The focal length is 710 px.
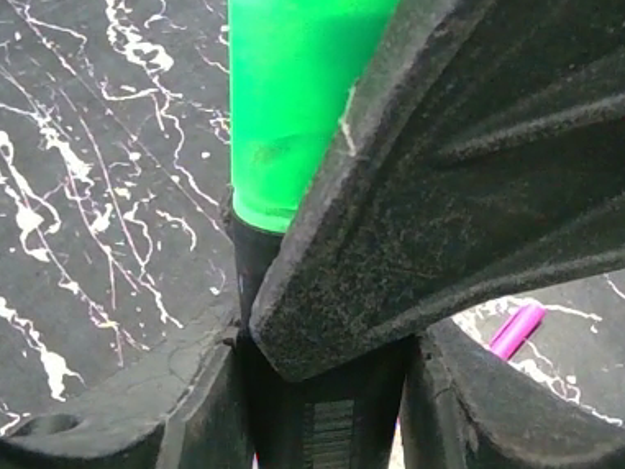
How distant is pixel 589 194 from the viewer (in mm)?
84

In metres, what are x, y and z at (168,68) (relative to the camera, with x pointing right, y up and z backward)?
(-0.108, 0.125, -0.533)

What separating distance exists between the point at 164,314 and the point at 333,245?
0.361m

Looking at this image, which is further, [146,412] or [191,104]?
[191,104]

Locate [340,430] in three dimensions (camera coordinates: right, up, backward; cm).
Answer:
(0.5, -3.1, -11.5)

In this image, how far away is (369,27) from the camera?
7.7 cm

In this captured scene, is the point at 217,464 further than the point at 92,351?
No

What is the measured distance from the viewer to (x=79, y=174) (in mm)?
482

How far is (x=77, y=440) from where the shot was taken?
65 millimetres

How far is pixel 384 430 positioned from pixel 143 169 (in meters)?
0.391

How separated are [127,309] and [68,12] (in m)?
0.279

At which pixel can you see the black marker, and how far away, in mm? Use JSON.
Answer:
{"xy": [320, 450], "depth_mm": 118}

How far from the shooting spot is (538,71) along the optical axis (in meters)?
0.072

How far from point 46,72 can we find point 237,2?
1.652 ft

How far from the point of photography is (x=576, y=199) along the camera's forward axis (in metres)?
0.084

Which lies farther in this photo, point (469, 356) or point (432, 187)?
point (469, 356)

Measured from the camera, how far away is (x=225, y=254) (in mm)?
444

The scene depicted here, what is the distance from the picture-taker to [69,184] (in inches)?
18.82
